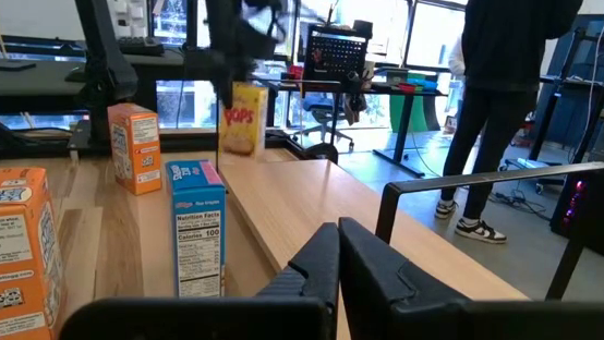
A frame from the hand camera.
| the surface at (x=331, y=196) distance from the person near (x=518, y=72) | 5.4 ft |
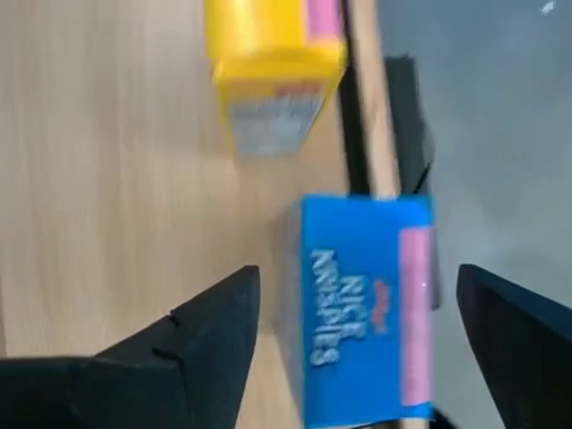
| the surface at (x=249, y=254) distance from the blue box near (x=356, y=316) | 0.4 ft |
